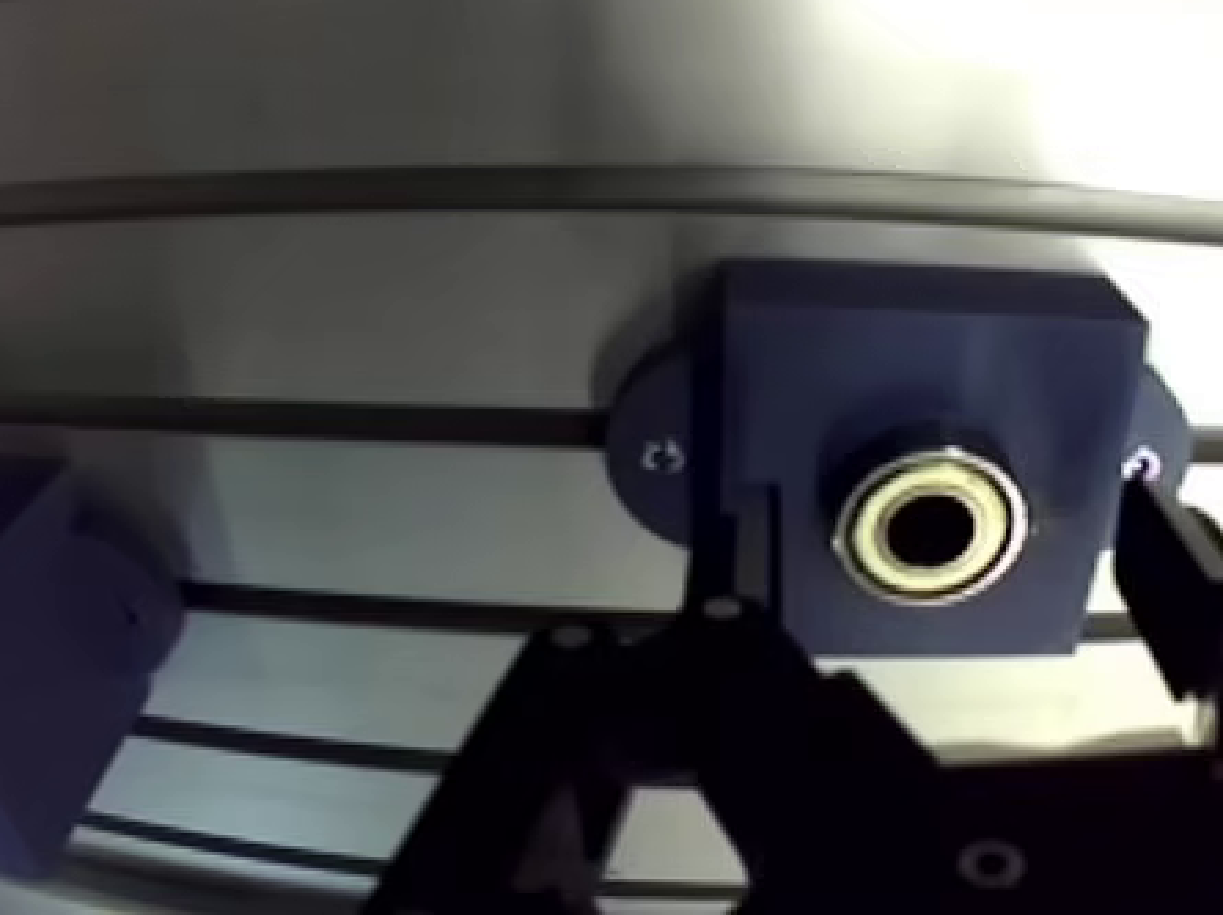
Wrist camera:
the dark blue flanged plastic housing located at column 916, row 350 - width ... 97 mm
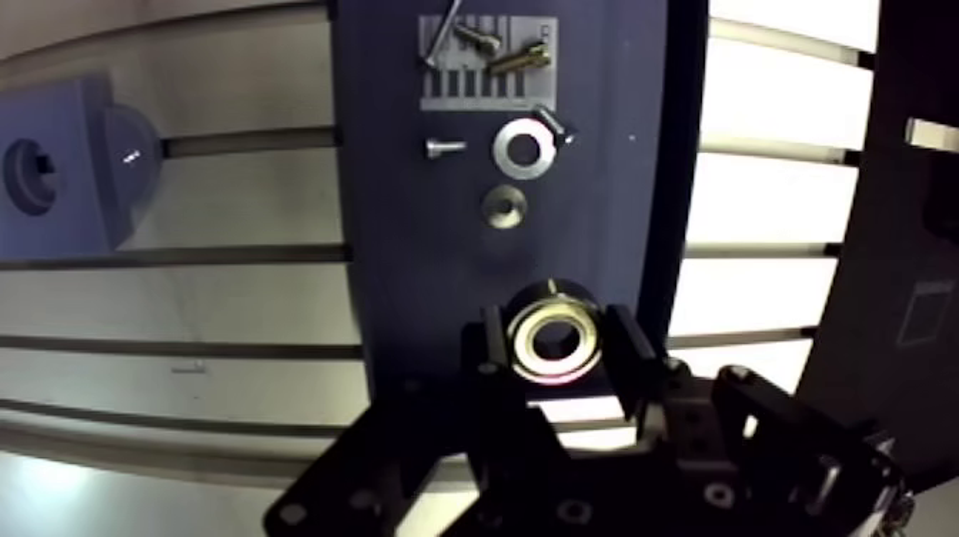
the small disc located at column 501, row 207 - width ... 17 mm
